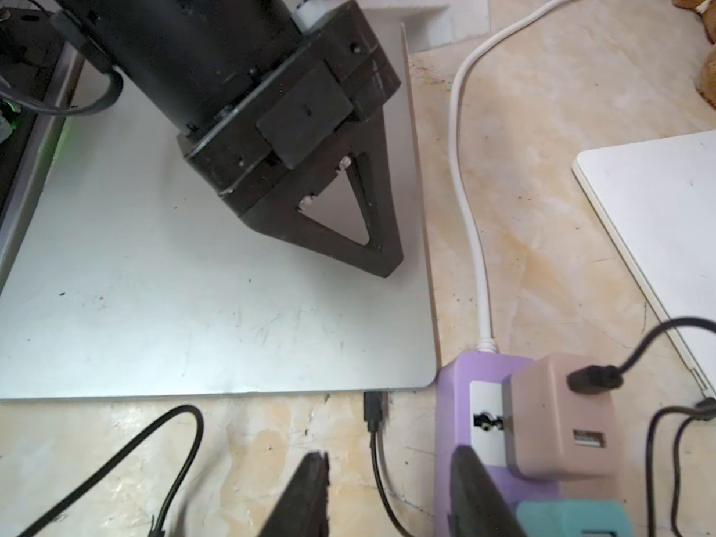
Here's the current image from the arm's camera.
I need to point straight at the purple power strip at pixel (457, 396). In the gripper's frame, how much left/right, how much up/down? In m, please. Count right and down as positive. 0.034, 0.049
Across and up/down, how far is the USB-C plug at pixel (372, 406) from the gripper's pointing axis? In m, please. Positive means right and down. -0.007, 0.062
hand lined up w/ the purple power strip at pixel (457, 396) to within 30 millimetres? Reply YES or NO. NO
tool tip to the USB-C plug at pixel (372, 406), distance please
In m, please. 0.104
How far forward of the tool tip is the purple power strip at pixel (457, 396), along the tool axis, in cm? 7.7
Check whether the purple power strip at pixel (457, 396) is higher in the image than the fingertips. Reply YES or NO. YES
